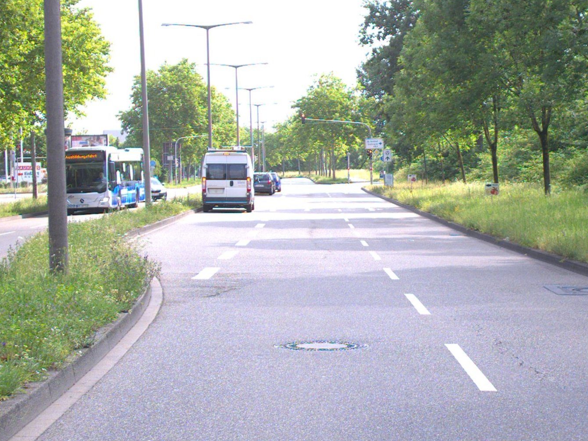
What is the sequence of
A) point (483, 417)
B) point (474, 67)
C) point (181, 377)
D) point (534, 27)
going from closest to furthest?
1. point (483, 417)
2. point (181, 377)
3. point (534, 27)
4. point (474, 67)

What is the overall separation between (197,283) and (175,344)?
7966 mm

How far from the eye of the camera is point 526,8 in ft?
136

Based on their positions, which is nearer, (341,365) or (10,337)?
(10,337)

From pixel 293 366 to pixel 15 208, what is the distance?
52.2 meters

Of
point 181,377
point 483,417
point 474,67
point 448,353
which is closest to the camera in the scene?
point 483,417

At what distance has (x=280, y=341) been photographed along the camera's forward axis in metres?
14.1

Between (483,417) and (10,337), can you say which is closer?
(483,417)

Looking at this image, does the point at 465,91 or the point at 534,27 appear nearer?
the point at 534,27

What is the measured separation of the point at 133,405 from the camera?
10.3 meters

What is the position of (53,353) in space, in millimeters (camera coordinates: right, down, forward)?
(-1728, 952, 10808)

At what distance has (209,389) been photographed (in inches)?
431

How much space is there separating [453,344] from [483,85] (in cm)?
4261

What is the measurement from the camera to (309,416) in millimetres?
9802

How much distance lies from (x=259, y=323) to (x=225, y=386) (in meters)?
4.72

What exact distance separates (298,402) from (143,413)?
3.62ft

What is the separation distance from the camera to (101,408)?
10.0 metres

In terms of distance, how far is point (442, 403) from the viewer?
10.4 m

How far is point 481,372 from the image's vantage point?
471 inches

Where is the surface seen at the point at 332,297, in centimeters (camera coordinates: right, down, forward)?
(50, 99, 1927)

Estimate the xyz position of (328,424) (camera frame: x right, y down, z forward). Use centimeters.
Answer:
(22, 128, 949)

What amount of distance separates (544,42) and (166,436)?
3508cm

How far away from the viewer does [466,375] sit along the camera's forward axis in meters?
11.7
